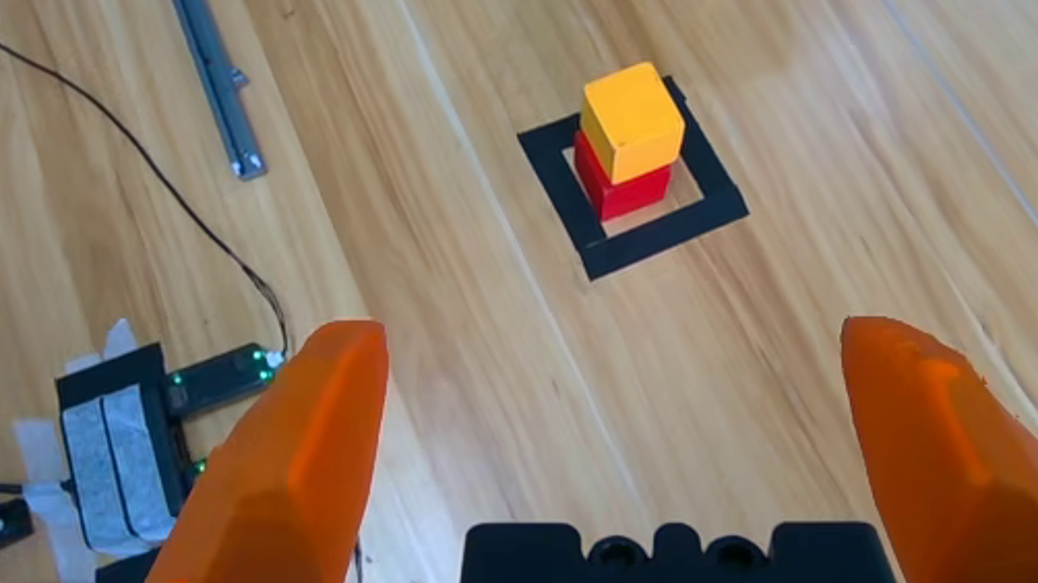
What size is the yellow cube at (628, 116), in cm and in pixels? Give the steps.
Actual span ≈ 5.2 cm
Opposite edges: (611, 74), (651, 170)
Span in pixels = √((651 − 611)² + (170 − 74)²) = 104 px
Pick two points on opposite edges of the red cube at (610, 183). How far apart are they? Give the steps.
Actual span ≈ 5.0 cm
Opposite edges: (577, 170), (658, 202)
Span in pixels = √((658 − 577)² + (202 − 170)²) = 87 px
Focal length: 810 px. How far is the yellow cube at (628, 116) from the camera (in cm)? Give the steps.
Depth = focal length × actual span ÷ span in pixels = 810 × 5.2 ÷ 104 = 40.5 cm
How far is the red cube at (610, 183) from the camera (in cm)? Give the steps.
Depth = focal length × actual span ÷ span in pixels = 810 × 5.0 ÷ 87 = 46.6 cm
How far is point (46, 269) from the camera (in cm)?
44.7
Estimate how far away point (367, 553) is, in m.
0.41
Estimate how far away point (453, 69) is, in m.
0.50
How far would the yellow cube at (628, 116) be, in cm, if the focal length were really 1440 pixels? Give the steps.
Depth = focal length × actual span ÷ span in pixels = 1440 × 5.2 ÷ 104 = 72.0 cm
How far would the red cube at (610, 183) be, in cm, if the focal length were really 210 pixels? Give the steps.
Depth = focal length × actual span ÷ span in pixels = 210 × 5.0 ÷ 87 = 12.1 cm
